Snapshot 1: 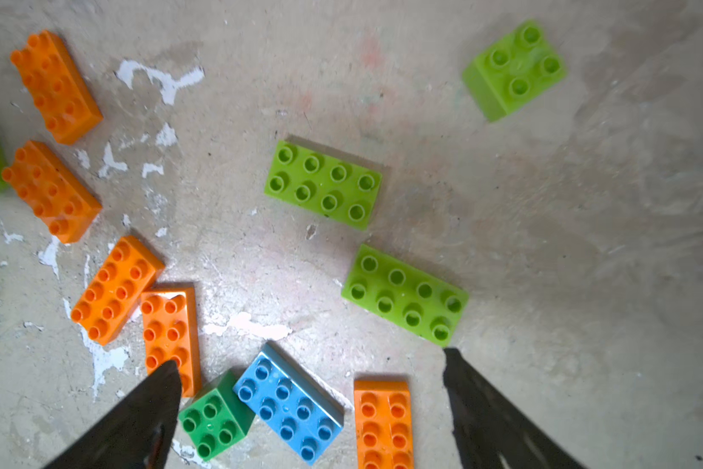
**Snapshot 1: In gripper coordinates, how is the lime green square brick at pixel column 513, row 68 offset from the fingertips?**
99 millimetres to the right, 84 millimetres up and 94 millimetres forward, relative to the hand.

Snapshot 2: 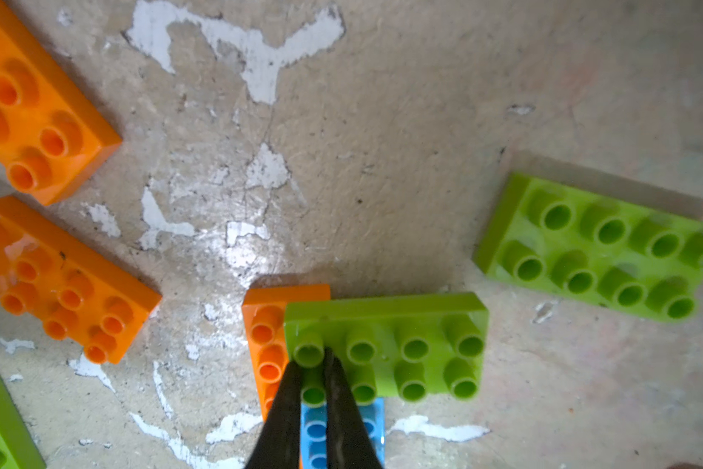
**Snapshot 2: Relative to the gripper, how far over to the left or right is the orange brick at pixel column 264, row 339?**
17 millimetres to the left to line up with the orange brick at pixel column 264, row 339.

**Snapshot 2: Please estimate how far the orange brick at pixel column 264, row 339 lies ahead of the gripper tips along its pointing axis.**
Looks like 9 millimetres.

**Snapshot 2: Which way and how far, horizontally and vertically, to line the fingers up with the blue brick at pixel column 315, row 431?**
Move the gripper 1 millimetre to the right and 24 millimetres down.

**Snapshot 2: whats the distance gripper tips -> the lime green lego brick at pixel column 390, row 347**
27 millimetres in a straight line.

